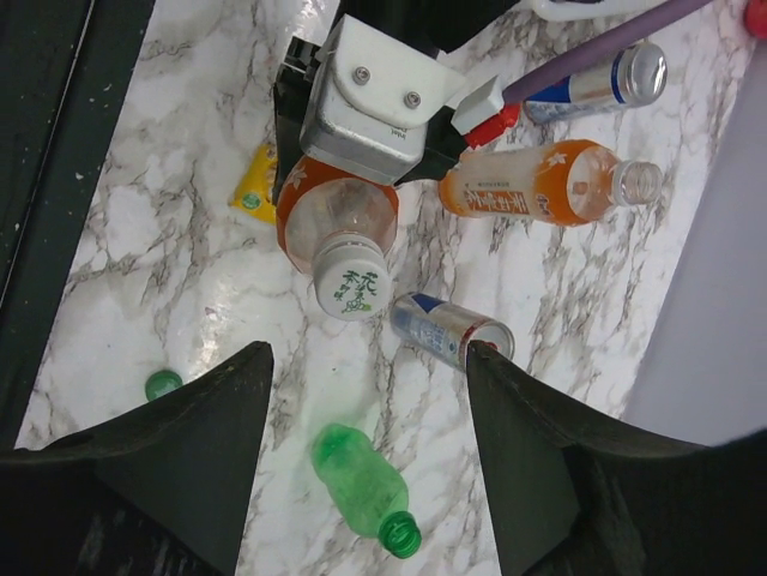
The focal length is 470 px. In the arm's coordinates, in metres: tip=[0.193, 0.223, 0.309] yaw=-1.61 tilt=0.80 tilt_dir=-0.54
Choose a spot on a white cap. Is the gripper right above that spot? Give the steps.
White cap: pixel (352, 282)
Spot straight below the gripper: (229, 256)
Gap right in the picture ~ 0.009 m
Gap up in the picture ~ 0.016 m (as if seen from straight overhead; perspective puts the point's pixel below the landing spot)
Picture right, in the arm's axes = (cos(yaw), sin(yaw)) = (cos(-1.61), sin(-1.61)) = (-0.039, -0.999)
Picture up, in the arm's axes = (-sin(yaw), cos(yaw)) = (0.999, -0.039)
Move = gap right * picture right + gap up * picture up = 0.009 * (-0.039, -0.999) + 0.016 * (0.999, -0.039) = (0.016, -0.010) m
Target = tip + move = (0.193, 0.223) + (0.016, -0.010) = (0.209, 0.213) m
Distance to move = sqrt(0.016**2 + (-0.010)**2) = 0.019 m
Lined up (within 0.02 m)? 0.019 < 0.02, so yes
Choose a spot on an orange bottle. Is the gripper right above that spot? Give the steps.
Orange bottle: pixel (568, 183)
Spot straight below the gripper: (229, 256)
Gap right in the picture ~ 0.206 m
Gap up in the picture ~ 0.058 m
Picture right, in the arm's axes = (cos(yaw), sin(yaw)) = (cos(-1.61), sin(-1.61)) = (-0.039, -0.999)
Picture up, in the arm's axes = (-sin(yaw), cos(yaw)) = (0.999, -0.039)
Move = gap right * picture right + gap up * picture up = 0.206 * (-0.039, -0.999) + 0.058 * (0.999, -0.039) = (0.050, -0.208) m
Target = tip + move = (0.193, 0.223) + (0.050, -0.208) = (0.243, 0.015) m
Distance to move = sqrt(0.050**2 + (-0.208)**2) = 0.214 m
Lined up (within 0.02 m)? 0.214 >= 0.02, so no
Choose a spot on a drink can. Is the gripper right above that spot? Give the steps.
Drink can: pixel (440, 327)
Spot straight below the gripper: (229, 256)
Gap right in the picture ~ 0.156 m
Gap up in the picture ~ -0.060 m
Picture right, in the arm's axes = (cos(yaw), sin(yaw)) = (cos(-1.61), sin(-1.61)) = (-0.039, -0.999)
Picture up, in the arm's axes = (-sin(yaw), cos(yaw)) = (0.999, -0.039)
Move = gap right * picture right + gap up * picture up = 0.156 * (-0.039, -0.999) + (-0.060) * (0.999, -0.039) = (-0.066, -0.154) m
Target = tip + move = (0.193, 0.223) + (-0.066, -0.154) = (0.127, 0.069) m
Distance to move = sqrt((-0.066)**2 + (-0.154)**2) = 0.168 m
Lined up (within 0.02 m)? 0.168 >= 0.02, so no
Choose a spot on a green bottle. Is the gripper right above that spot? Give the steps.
Green bottle: pixel (368, 491)
Spot straight below the gripper: (229, 256)
Gap right in the picture ~ 0.081 m
Gap up in the picture ~ -0.189 m
Picture right, in the arm's axes = (cos(yaw), sin(yaw)) = (cos(-1.61), sin(-1.61)) = (-0.039, -0.999)
Picture up, in the arm's axes = (-sin(yaw), cos(yaw)) = (0.999, -0.039)
Move = gap right * picture right + gap up * picture up = 0.081 * (-0.039, -0.999) + (-0.189) * (0.999, -0.039) = (-0.192, -0.074) m
Target = tip + move = (0.193, 0.223) + (-0.192, -0.074) = (0.001, 0.149) m
Distance to move = sqrt((-0.192)**2 + (-0.074)**2) = 0.206 m
Lined up (within 0.02 m)? 0.206 >= 0.02, so no
